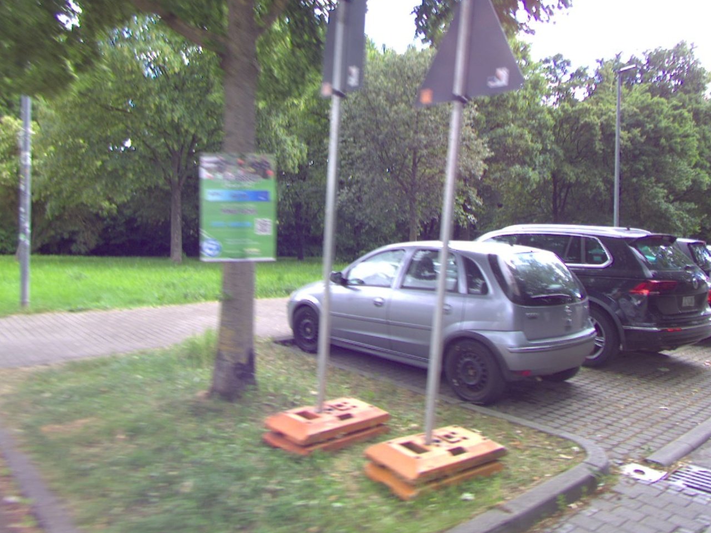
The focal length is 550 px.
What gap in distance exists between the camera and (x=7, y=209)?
26684mm

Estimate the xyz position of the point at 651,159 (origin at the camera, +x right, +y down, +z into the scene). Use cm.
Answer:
(1692, -592, 3293)

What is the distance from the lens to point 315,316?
6.96 meters

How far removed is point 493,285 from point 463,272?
363 mm

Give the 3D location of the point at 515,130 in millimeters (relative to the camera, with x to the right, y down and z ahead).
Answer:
(8211, -6780, 29103)

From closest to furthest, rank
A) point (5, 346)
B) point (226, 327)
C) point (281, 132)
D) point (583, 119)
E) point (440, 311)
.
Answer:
point (440, 311) < point (5, 346) < point (226, 327) < point (281, 132) < point (583, 119)

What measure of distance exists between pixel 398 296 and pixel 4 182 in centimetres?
2624

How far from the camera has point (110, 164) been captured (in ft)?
68.4

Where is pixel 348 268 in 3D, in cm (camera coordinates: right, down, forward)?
(-9, 2, 660)

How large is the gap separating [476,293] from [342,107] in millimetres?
2231

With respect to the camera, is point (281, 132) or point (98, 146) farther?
point (281, 132)

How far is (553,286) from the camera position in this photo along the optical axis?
567 centimetres

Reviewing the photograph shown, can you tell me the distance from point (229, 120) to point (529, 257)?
2.98 meters

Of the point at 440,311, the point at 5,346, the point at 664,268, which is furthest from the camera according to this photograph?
the point at 664,268

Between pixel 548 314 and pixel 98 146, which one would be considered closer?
pixel 548 314

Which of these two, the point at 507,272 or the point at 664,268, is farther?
the point at 664,268

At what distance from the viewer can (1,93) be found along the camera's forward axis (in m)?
5.96

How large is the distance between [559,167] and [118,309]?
95.1 ft

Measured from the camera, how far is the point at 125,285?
1066 cm

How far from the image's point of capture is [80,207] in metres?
26.7

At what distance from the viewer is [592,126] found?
31655 mm

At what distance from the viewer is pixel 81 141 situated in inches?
873

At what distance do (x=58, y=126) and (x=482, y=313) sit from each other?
69.5 ft
